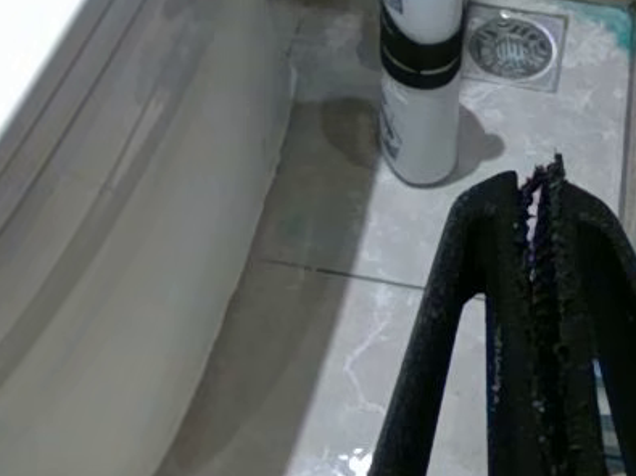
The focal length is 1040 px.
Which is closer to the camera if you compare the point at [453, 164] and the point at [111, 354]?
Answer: The point at [111, 354].
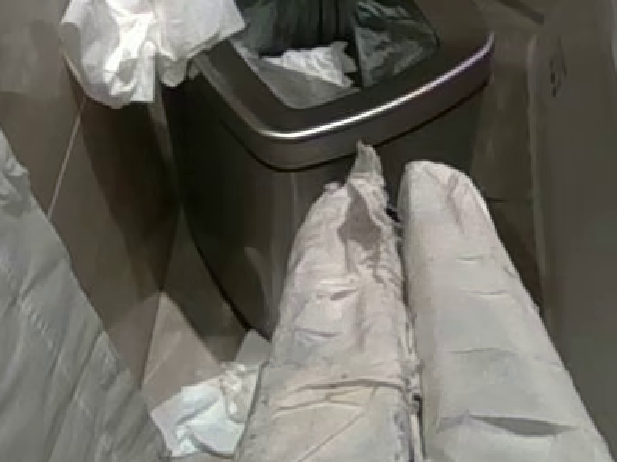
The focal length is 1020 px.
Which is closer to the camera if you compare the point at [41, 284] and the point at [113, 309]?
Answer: The point at [41, 284].
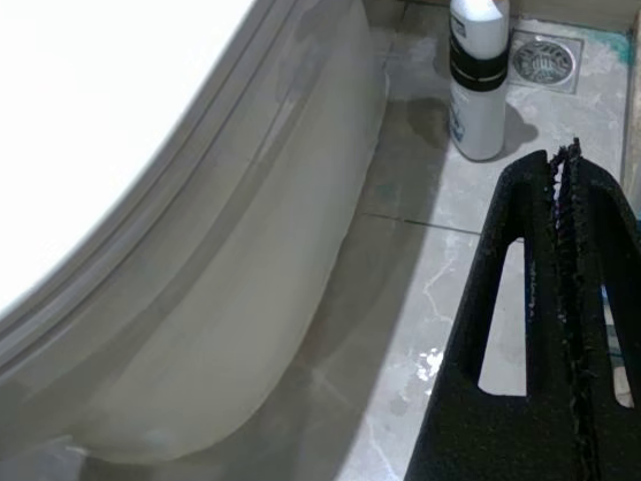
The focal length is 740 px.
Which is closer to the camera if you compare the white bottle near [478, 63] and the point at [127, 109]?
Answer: The point at [127, 109].
